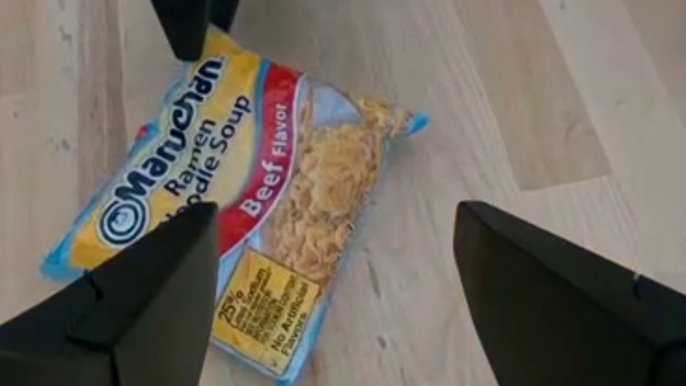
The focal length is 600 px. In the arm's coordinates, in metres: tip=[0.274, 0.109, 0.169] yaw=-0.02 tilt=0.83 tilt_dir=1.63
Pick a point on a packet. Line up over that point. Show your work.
Packet: at (263, 142)
Spot straight below the gripper: (332, 341)
Offset right in the picture: about -0.027 m
Offset up in the picture: about 0.075 m
Picture right, in the arm's axes = (cos(yaw), sin(yaw)) = (cos(-0.02), sin(-0.02)) = (1.000, -0.020)
Picture up, in the arm's axes = (-sin(yaw), cos(yaw)) = (0.020, 1.000)
Move = offset right * picture right + offset up * picture up = -0.027 * (1.000, -0.020) + 0.075 * (0.020, 1.000) = (-0.025, 0.076) m
New position = tip + move = (0.274, 0.109) + (-0.025, 0.076) = (0.249, 0.185) m
Distance to move = sqrt((-0.025)^2 + 0.076^2) = 0.080 m
Lined up to begin with (within 0.02 m)? 0.080 >= 0.02, so no
